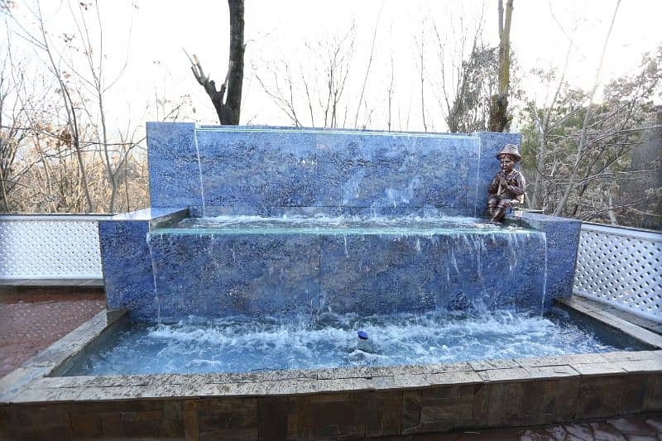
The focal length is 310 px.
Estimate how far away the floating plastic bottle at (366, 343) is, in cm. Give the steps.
Edge pixels: (365, 331), (365, 352)
Actual size ≈ 17.9 cm
Apparent size = 352 − 331 = 21 px
Depth = focal length × actual size ÷ apparent size = 310 × 17.9 ÷ 21 = 264.2 cm
